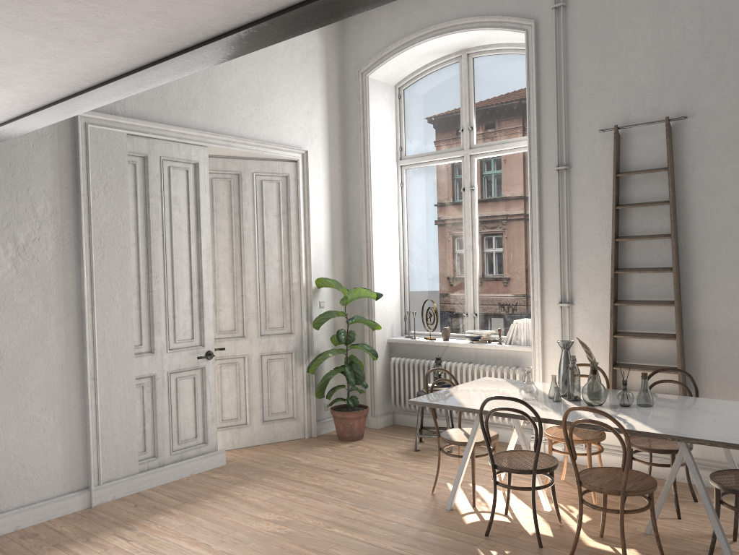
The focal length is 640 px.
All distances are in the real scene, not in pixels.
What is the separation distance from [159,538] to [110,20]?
336 centimetres

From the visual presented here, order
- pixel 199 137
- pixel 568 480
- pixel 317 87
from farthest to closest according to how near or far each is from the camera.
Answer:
pixel 317 87 > pixel 199 137 > pixel 568 480

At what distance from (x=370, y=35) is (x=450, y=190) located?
1.83m

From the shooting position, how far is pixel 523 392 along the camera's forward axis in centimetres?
436

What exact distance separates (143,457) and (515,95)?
4.70m

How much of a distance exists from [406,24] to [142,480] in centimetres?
487

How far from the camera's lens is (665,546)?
12.5 ft

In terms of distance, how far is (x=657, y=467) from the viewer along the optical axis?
16.5ft

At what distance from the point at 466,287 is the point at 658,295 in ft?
6.80

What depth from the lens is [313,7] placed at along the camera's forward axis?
1812 millimetres

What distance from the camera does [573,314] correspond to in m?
5.44

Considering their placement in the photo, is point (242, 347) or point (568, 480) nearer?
point (568, 480)

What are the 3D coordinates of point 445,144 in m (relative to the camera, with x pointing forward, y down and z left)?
(6.78, -1.47, -0.81)

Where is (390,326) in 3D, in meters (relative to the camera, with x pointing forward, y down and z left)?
(7.02, 0.47, -0.23)

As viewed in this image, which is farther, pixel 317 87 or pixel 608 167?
pixel 317 87

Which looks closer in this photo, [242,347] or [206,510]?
[206,510]

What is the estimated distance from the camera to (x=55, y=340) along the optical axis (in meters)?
4.58

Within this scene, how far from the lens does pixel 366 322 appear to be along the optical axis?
21.5ft

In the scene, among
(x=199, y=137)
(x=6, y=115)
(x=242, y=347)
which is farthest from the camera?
(x=242, y=347)

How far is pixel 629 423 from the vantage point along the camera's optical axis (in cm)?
366

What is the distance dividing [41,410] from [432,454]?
325 cm

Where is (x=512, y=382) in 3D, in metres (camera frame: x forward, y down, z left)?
(5.04, 0.78, -1.12)

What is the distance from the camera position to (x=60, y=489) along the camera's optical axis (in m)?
4.59
